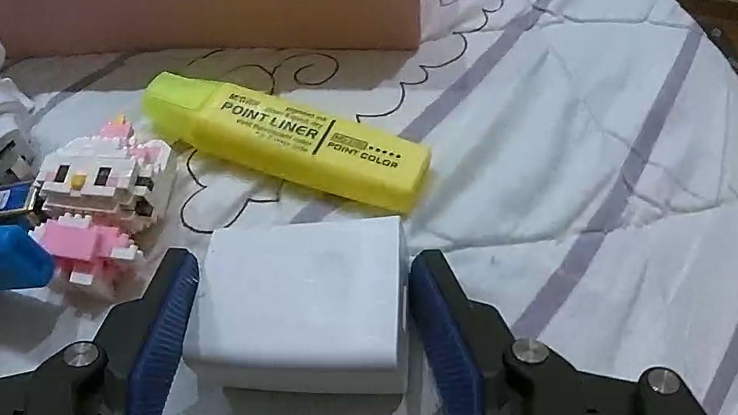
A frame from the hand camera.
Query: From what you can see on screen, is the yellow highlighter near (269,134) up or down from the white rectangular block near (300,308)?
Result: Up
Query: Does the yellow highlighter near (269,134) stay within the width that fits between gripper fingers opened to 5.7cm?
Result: Yes
